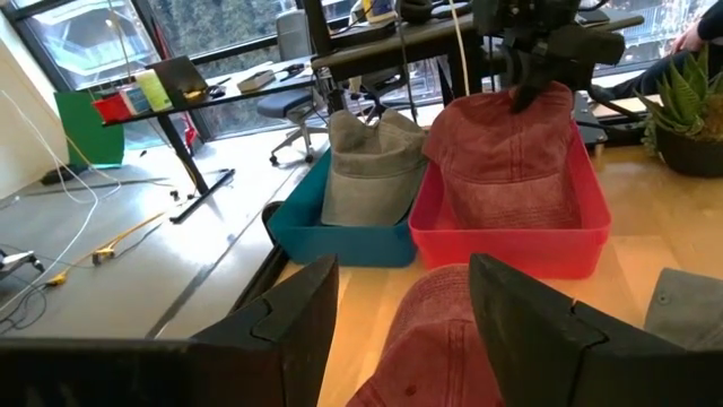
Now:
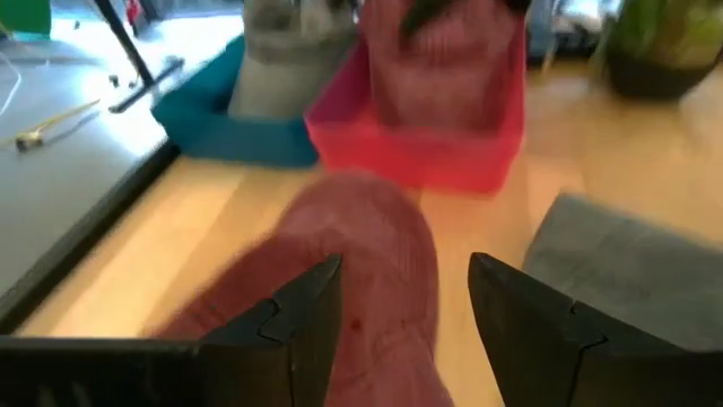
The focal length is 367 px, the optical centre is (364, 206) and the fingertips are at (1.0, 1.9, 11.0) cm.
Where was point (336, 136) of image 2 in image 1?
[435, 236]
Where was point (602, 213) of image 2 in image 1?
[714, 283]
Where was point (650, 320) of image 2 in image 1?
out of view
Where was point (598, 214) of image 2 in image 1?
[710, 284]
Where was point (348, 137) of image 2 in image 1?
[446, 236]
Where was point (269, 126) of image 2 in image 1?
[370, 230]
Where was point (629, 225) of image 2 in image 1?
out of view
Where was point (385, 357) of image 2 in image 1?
out of view
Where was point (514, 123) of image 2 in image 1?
[597, 215]
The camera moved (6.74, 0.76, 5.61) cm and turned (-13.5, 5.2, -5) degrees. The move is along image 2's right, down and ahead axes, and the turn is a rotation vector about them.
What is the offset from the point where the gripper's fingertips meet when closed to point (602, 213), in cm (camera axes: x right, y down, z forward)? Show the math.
Match in image 1: (714, 283)
Lens distortion: small
Corrected for the turn = (714, 283) rotated by (13.5, -5.2, 5) degrees = (643, 219)
Parallax in x = 643 − 602 = 41 px
Pixels from centre = 643 − 364 = 279 px
Depth = (focal length × move right − pixels from centre × move ahead) ÷ parallax = (367 × 6.74 − 279 × 5.61) ÷ 41 = (2473.58 − 1565.19) ÷ 41 = 908.39 ÷ 41 = 22.2 cm
Right of the camera = (x − centre x) × depth ÷ focal length = (602 − 364) × 22.2 ÷ 367 = 14.4 cm
Down from the camera = (y − centre y) × depth ÷ focal length = (213 − 206) × 22.2 ÷ 367 = 0.4 cm
From the fingertips = (right, down, depth) − fingertips = (14.4, 0.4, 22.2) − (1.0, 1.9, 11.0) = (13.4, -1.5, 11.2) cm
If I closed now, would that point be between the fingertips? no
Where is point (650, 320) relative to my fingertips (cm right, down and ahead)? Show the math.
Match in image 1: out of view, so can't triangulate
Estimated depth ≈ 22.5 cm
Right of the camera ≈ 17.7 cm
Down from the camera ≈ 7.1 cm
From the fingertips = (right, down, depth) − fingertips = (17.7, 7.1, 22.5) − (1.0, 1.9, 11.0) = (16.7, 5.2, 11.5) cm
If I closed now, would that point be between the fingertips? no
